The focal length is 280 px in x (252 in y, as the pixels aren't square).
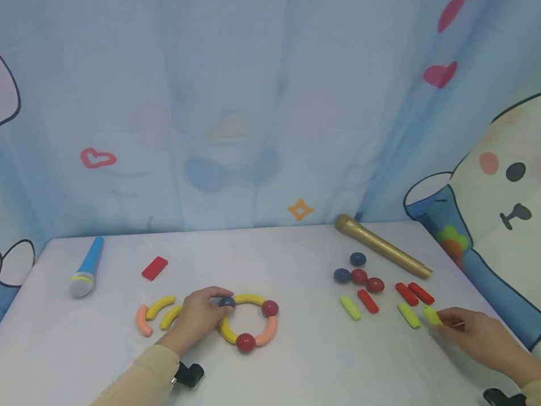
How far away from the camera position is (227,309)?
1.739 feet

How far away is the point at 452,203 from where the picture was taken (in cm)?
78.9

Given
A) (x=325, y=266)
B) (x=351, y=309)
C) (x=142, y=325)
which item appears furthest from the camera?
(x=325, y=266)

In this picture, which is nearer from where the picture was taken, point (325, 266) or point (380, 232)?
point (325, 266)

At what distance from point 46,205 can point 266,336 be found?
574mm

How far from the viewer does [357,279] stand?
63.5 cm

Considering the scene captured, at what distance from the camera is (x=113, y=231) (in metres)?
0.707

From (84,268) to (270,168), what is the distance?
0.495 meters

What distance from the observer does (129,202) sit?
25.26 inches

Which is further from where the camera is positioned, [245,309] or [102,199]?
[102,199]

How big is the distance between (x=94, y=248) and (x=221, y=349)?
0.407 m

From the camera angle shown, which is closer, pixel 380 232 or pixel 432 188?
pixel 432 188

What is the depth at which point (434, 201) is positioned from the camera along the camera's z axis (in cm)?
81.1

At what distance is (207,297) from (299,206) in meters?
0.339

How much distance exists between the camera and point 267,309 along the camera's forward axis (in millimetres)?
563

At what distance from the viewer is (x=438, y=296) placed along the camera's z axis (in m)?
0.638

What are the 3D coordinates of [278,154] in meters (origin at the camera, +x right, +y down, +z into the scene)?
(0.013, -0.110, 0.572)

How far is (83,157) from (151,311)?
0.372m

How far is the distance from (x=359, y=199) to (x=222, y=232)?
14.62 inches

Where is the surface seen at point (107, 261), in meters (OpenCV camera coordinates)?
(-0.388, 0.154, 0.614)

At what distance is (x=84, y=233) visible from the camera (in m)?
0.675

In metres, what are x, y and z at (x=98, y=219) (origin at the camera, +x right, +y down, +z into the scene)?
(-0.441, 0.047, 0.657)

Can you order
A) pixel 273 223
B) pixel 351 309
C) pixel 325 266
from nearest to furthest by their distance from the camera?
pixel 351 309 → pixel 325 266 → pixel 273 223
